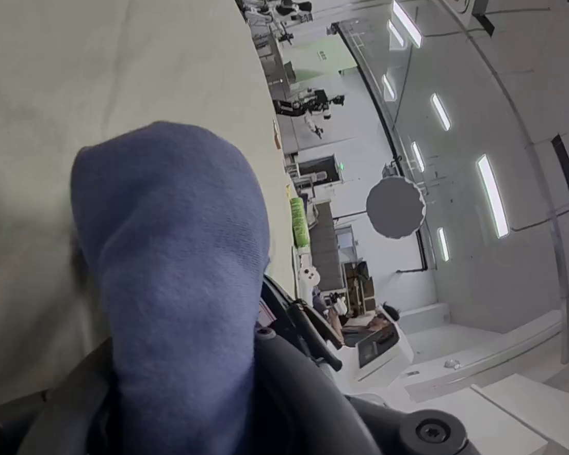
Operator: So how far away from us is pixel 319,19 in this picture?
(A) 34.6 feet
(B) 20.5 feet
(C) 7.2 feet
(D) 12.2 feet
Robot: B
Operator: Which one's further back, pixel 189,78 or pixel 218,116?
(A) pixel 189,78
(B) pixel 218,116
Robot: B
Operator: Pixel 366,10 or pixel 418,221, which one's closer?
(A) pixel 418,221
(B) pixel 366,10
Robot: A
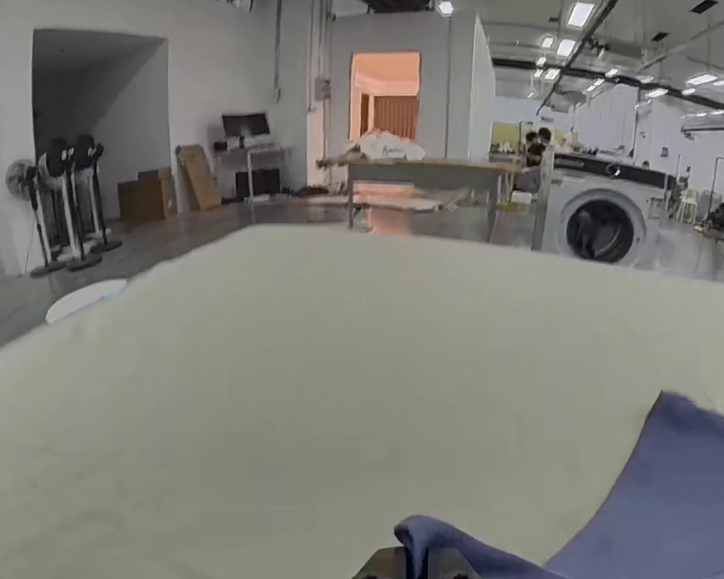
Operator: So how far away from us is pixel 135,539 in this picture?
(A) 0.3 feet
(B) 1.1 feet
(C) 0.8 feet
(D) 0.5 feet
Robot: C
Operator: Which one's further back, pixel 407,265 or pixel 218,393?
(A) pixel 218,393
(B) pixel 407,265
Robot: B
Operator: Pixel 178,236 or pixel 341,471, which one's closer?
(A) pixel 178,236
(B) pixel 341,471
Robot: B
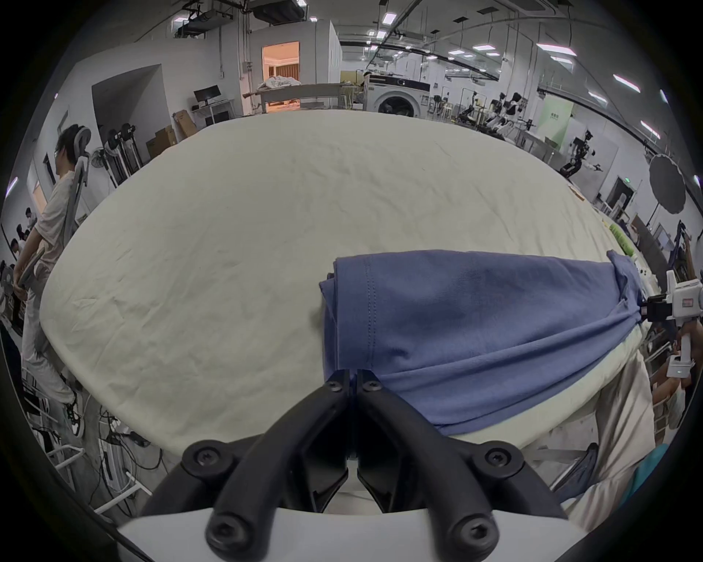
Operator: So how far away from us is pixel 268,116 in this picture?
(A) 2.3 feet
(B) 3.3 feet
(C) 4.9 feet
Robot: A
Operator: Which one's further back, pixel 499,133 or pixel 347,106?
(A) pixel 347,106
(B) pixel 499,133
Robot: A
